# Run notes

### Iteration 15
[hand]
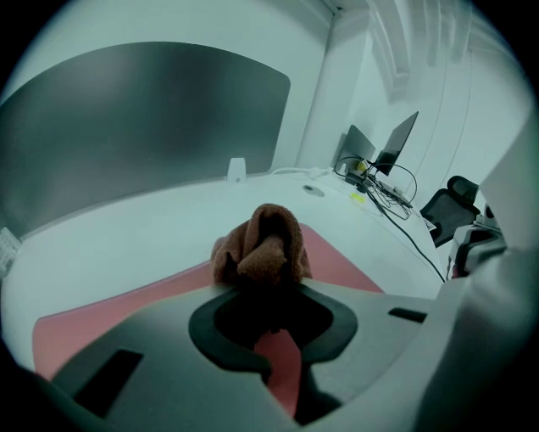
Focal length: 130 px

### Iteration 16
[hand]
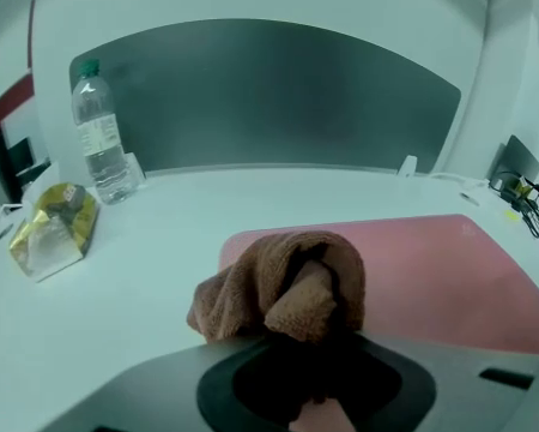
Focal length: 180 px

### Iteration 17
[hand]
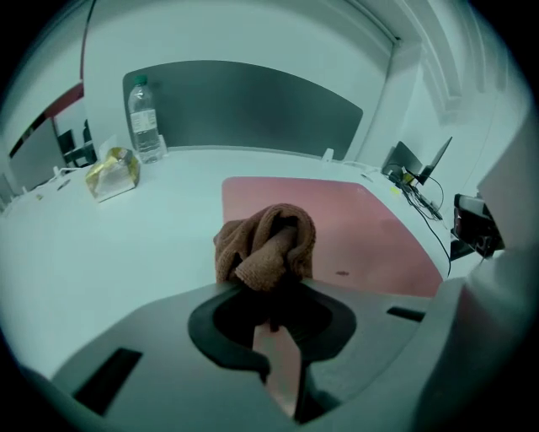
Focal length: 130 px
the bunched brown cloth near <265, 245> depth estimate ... 3.4 inches.
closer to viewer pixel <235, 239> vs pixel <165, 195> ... Pixel <235, 239>.
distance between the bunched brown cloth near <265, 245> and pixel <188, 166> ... 11.1 inches.
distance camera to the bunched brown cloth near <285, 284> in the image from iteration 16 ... 3.5 inches.
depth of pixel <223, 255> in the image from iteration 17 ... 3.4 inches.
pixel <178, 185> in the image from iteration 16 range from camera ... 11.9 inches.
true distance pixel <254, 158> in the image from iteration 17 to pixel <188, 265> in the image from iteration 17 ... 12.4 inches.
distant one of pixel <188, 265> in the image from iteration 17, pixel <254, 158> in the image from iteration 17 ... Pixel <254, 158> in the image from iteration 17.
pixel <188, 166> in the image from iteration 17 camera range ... 9.9 inches.
